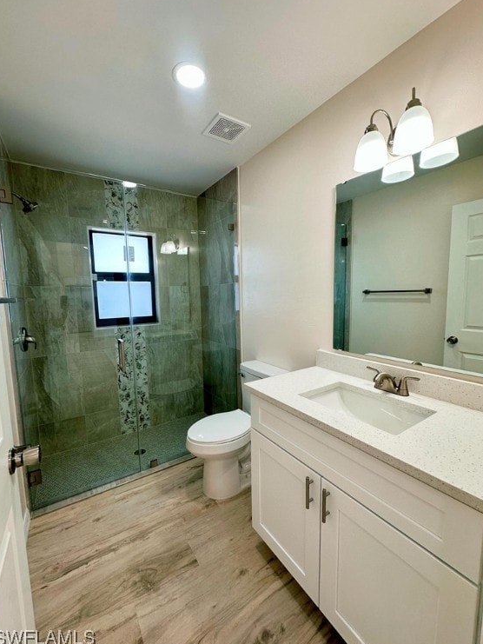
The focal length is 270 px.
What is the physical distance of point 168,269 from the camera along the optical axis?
104 inches

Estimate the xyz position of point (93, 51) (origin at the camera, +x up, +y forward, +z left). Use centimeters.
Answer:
(113, 113, 62)

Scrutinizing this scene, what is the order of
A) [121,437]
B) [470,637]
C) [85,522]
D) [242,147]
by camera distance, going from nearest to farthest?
[470,637] < [85,522] < [242,147] < [121,437]

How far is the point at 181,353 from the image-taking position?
2.83 metres

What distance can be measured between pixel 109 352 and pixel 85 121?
1.73 meters

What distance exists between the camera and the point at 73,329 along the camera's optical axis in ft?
7.55

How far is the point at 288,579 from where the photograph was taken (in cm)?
126

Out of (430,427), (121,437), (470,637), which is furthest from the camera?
(121,437)

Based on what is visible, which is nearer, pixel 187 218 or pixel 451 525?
pixel 451 525

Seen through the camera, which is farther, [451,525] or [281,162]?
[281,162]

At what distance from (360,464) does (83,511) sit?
1.77 meters

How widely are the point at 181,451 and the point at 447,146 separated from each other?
2518 millimetres

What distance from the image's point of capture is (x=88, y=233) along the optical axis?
227 cm

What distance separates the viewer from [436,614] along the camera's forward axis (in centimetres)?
67

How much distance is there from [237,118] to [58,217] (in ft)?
5.29

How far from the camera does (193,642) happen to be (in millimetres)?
1029

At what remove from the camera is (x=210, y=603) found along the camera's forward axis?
1.16 m

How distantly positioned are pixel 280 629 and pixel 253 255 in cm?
204

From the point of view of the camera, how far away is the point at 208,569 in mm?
1304

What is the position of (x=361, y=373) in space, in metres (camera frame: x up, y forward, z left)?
(-0.26, 1.38, -0.61)

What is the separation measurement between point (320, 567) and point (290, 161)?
206 cm

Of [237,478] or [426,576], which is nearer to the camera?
[426,576]

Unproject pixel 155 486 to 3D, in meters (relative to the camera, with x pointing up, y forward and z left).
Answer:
(-1.17, 1.90, 0.62)
